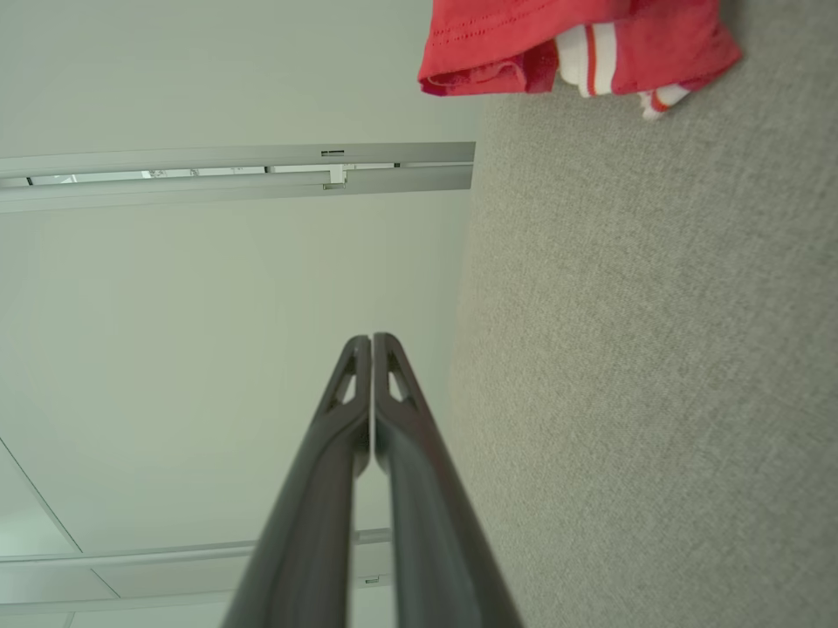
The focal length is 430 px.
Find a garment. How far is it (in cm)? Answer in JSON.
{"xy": [650, 49], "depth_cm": 13.3}
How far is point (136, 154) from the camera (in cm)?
60.6
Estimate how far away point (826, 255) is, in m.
0.106
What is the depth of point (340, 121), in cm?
62.5
